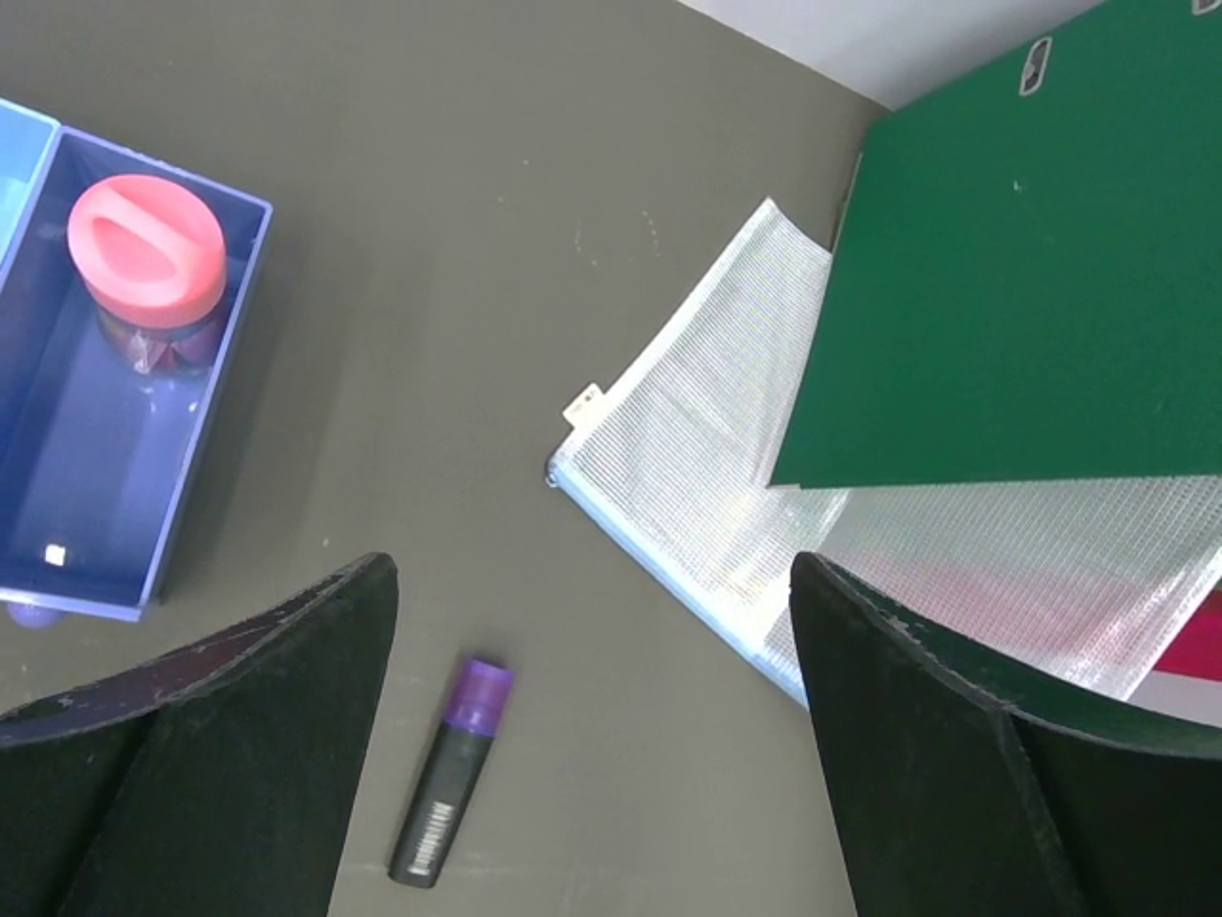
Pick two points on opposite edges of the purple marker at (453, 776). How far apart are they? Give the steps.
Actual size ≈ 2.5 cm
Edges: (424, 764), (473, 784)
Size in the image = √((473 − 424)² + (784 − 764)²) = 53 px
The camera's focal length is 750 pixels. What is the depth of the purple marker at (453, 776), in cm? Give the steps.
Distance = focal length × actual size ÷ size in the image = 750 × 2.5 ÷ 53 = 35.4 cm
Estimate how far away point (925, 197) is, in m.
0.441
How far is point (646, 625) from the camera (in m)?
0.418
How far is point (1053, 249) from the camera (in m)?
0.354
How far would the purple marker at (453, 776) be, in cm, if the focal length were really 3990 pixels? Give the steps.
Distance = focal length × actual size ÷ size in the image = 3990 × 2.5 ÷ 53 = 188.2 cm
